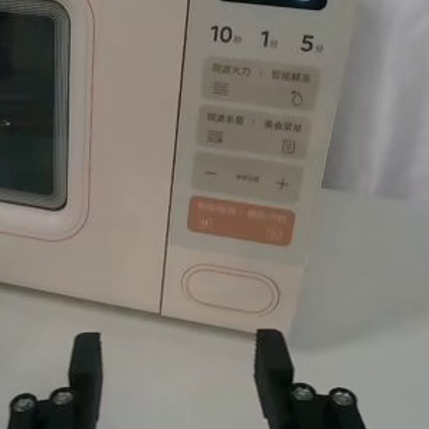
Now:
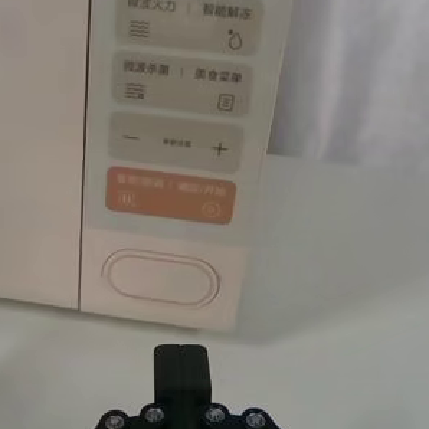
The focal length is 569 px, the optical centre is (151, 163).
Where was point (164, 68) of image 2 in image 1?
[239, 119]
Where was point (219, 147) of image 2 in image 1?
[282, 182]
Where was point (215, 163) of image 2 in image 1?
[278, 195]
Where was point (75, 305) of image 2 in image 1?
[157, 310]
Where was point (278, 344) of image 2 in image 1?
[329, 353]
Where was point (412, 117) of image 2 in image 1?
out of view
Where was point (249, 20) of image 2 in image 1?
[309, 83]
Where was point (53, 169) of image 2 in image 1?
[146, 196]
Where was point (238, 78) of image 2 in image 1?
[299, 128]
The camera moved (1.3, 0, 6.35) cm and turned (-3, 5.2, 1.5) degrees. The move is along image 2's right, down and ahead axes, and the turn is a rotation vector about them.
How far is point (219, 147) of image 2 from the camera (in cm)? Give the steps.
Same point in image 1: (282, 182)
Lens distortion: small
Corrected for the turn = (282, 182) rotated by (3, -5.2, -1.5) degrees = (229, 149)
Shift in x = 229 − 219 = 10 px
Pixels from centre = 229 − 151 = 78 px
Depth = (focal length × move right − pixels from centre × move ahead) / shift = (569 × 1.3 − 78 × 6.35) / 10 = (739.7 − 495.3) / 10 = 244.4 / 10 = 24.4 cm
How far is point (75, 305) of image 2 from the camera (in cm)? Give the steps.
Same point in image 1: (157, 310)
Lens distortion: small
Corrected for the turn = (157, 310) rotated by (3, -5.2, -1.5) degrees = (109, 279)
Shift in x = 109 − 75 = 34 px
Pixels from centre = 109 − 151 = -42 px
Depth = (focal length × move right − pixels from centre × move ahead) / shift = (569 × 1.3 − (-42) × 6.35) / 34 = (739.7 − (-266.7)) / 34 = 1006.4 / 34 = 29.6 cm
